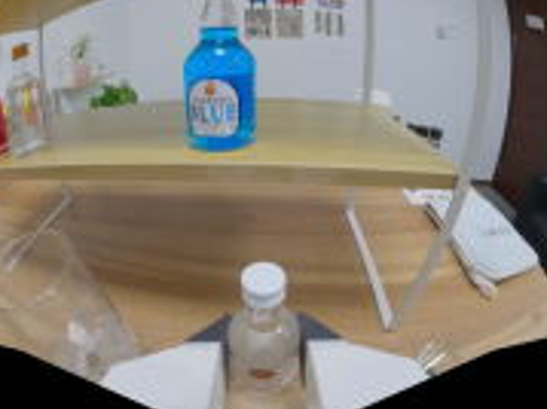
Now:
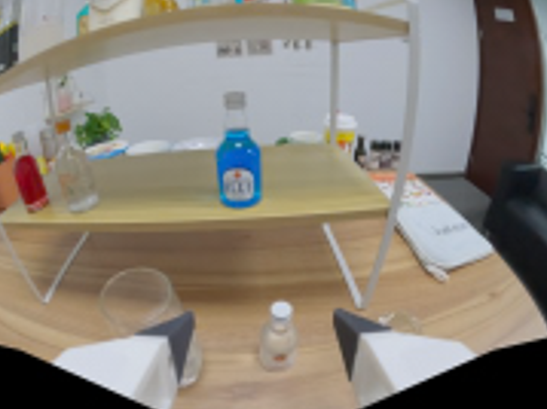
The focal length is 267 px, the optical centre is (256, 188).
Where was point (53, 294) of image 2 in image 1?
[16, 263]
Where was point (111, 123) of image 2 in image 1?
[128, 97]
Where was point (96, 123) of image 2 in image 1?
[112, 96]
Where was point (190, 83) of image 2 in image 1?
hidden
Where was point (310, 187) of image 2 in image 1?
[335, 137]
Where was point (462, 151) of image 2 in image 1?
[491, 158]
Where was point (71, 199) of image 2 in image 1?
[16, 138]
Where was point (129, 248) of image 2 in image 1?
[107, 219]
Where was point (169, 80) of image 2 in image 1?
hidden
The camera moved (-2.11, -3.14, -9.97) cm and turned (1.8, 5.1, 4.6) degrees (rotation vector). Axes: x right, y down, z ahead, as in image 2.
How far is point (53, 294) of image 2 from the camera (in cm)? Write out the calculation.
In image 1: (16, 263)
Lens distortion: too large to triangulate
Depth ≈ 31.0 cm
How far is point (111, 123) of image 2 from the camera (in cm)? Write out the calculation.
In image 1: (128, 97)
Lens distortion: too large to triangulate
Depth ≈ 131.8 cm
